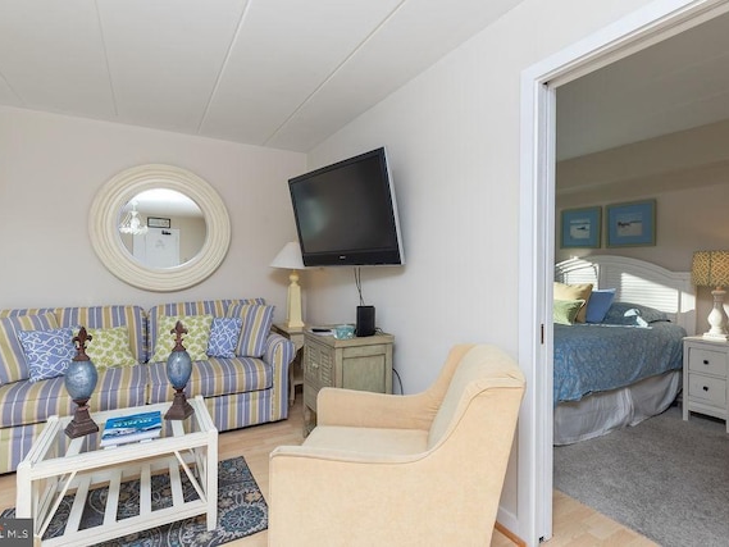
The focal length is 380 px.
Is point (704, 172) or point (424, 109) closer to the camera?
point (424, 109)

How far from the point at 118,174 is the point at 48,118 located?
0.60 m

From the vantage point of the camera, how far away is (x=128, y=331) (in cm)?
290

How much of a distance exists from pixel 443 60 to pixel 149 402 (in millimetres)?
2674

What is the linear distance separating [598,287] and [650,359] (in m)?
1.30

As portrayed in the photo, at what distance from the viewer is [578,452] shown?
2.49 metres

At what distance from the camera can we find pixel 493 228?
1814 millimetres

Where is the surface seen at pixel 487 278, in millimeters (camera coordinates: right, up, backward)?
(587, -25, -1853)

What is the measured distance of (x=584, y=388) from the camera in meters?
2.52

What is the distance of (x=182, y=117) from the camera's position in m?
2.97

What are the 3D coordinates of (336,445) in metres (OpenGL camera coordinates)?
(-0.12, -0.73, -1.64)

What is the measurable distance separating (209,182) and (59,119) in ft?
3.81

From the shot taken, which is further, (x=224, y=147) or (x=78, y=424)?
(x=224, y=147)

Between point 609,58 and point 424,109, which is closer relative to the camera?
point 609,58

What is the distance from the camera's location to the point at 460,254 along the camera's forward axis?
2019 millimetres

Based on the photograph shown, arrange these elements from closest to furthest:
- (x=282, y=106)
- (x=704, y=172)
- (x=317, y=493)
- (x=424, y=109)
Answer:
1. (x=317, y=493)
2. (x=424, y=109)
3. (x=282, y=106)
4. (x=704, y=172)

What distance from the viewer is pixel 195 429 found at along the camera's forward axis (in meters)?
2.00

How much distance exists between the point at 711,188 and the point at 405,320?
9.94 feet

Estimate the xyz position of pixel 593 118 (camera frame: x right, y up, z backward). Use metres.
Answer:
(1.83, 1.24, -3.11)

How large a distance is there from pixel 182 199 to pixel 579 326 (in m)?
3.68

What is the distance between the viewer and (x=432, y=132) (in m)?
2.20

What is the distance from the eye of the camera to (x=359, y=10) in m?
1.72

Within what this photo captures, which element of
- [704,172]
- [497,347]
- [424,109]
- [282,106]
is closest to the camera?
[497,347]
